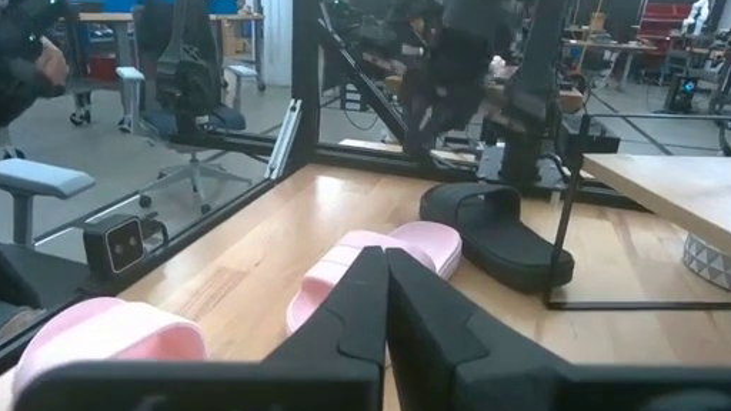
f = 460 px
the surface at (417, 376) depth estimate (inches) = 3.1
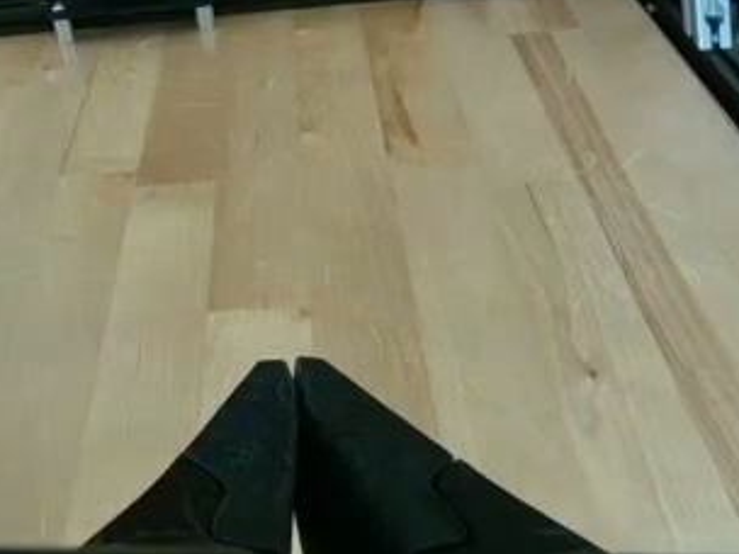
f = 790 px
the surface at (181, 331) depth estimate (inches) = 13.8
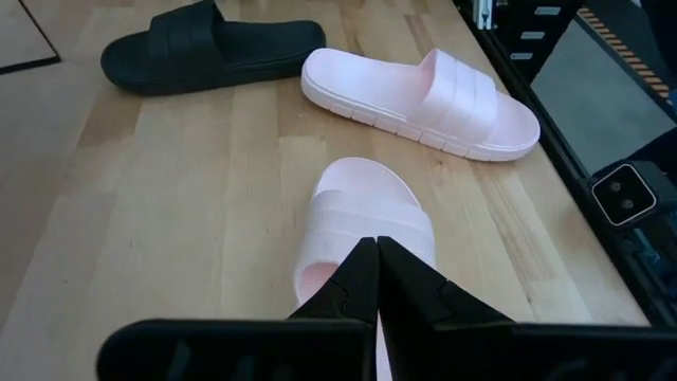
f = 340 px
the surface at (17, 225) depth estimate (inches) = 10.6
